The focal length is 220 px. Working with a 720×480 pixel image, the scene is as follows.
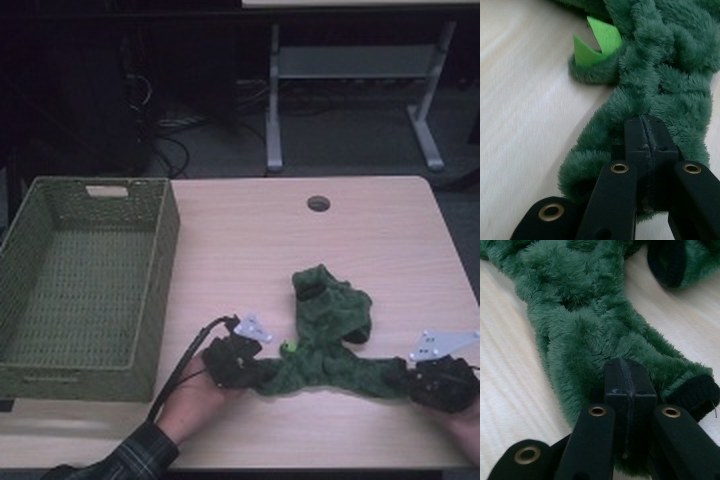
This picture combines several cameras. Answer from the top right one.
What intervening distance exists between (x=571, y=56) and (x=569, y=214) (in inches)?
3.66

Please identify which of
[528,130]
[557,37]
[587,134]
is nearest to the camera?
[587,134]

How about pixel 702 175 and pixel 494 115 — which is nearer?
pixel 702 175

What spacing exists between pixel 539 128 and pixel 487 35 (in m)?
0.063

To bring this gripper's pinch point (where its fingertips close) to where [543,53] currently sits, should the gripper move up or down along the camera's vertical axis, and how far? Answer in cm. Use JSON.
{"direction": "up", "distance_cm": 4.5}

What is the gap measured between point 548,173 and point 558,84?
0.047 metres

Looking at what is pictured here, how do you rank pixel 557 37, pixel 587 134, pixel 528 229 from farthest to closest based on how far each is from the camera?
pixel 557 37, pixel 587 134, pixel 528 229

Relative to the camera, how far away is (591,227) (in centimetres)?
5.0

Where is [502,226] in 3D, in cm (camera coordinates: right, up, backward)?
(-4.1, -4.5, -9.7)

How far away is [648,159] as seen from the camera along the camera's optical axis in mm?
74

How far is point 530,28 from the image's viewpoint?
132 mm

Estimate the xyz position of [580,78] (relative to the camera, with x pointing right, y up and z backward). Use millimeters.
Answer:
(-10, 23, -122)

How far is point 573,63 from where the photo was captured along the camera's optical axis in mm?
124

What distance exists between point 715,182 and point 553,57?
10.5 centimetres

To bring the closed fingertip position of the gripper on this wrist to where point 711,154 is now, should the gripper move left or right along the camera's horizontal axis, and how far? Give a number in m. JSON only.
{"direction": "right", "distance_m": 0.041}

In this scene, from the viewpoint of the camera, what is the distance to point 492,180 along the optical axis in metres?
0.102

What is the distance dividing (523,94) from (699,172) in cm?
9.3

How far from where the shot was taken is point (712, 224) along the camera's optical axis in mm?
46

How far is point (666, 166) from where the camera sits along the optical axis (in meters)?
0.074

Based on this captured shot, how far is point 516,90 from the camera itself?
0.118 m

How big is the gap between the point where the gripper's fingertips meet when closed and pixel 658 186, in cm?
4.0

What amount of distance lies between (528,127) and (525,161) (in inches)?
0.66

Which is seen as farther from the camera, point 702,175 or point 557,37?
point 557,37

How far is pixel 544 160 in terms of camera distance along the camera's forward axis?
0.351ft

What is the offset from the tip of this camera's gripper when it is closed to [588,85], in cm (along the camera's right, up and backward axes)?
(-2.8, 2.7, -1.1)

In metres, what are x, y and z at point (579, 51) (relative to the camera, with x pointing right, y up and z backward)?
(-0.010, 0.034, -0.111)

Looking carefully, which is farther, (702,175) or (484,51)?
(484,51)
